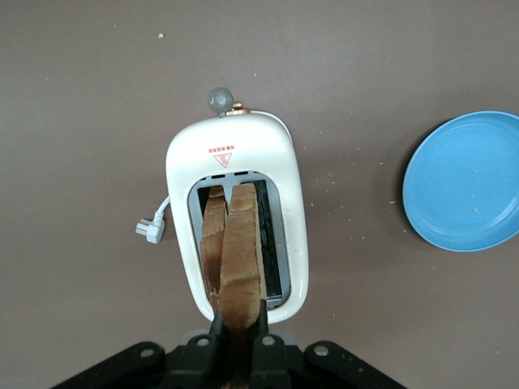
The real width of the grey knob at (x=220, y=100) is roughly 24 mm.
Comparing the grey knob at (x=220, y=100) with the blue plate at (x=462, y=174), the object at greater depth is the blue plate.
